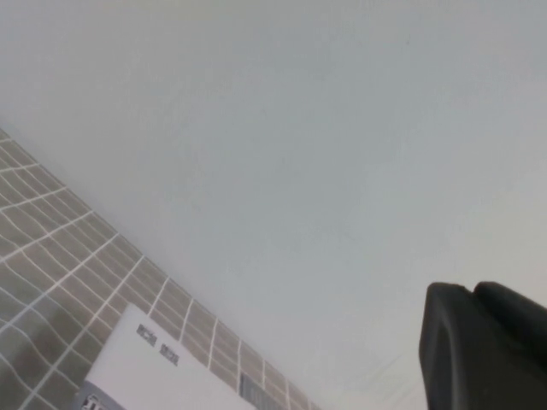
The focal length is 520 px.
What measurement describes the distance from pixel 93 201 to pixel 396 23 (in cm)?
48.9

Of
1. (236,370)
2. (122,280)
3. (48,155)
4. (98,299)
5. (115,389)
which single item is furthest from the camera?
(48,155)

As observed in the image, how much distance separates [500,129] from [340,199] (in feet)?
0.79

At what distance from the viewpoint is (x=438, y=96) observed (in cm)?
71.6

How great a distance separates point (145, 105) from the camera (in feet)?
2.38

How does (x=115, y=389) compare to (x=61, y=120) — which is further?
(x=61, y=120)

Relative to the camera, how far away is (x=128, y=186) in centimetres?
75.6

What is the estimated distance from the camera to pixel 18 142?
73.6 centimetres

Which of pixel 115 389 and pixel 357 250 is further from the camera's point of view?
pixel 357 250

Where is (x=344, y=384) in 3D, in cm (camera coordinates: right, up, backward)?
(12.0, -27.6, -82.8)

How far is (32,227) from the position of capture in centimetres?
56.9

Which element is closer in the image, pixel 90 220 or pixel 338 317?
pixel 90 220

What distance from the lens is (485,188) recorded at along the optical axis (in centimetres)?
75.2

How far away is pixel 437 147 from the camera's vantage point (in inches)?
28.94

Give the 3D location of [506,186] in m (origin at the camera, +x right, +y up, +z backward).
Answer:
(0.342, 0.036, -0.751)

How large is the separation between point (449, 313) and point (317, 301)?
0.71 meters

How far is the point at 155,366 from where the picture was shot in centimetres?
40.4

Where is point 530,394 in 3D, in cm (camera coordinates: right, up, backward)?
(3.5, -2.5, -7.1)

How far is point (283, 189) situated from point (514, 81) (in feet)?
1.14

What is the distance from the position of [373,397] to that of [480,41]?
556 mm

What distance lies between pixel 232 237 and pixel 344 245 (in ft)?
0.55

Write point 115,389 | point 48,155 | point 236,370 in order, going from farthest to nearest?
1. point 48,155
2. point 236,370
3. point 115,389

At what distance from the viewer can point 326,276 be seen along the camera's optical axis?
788 mm
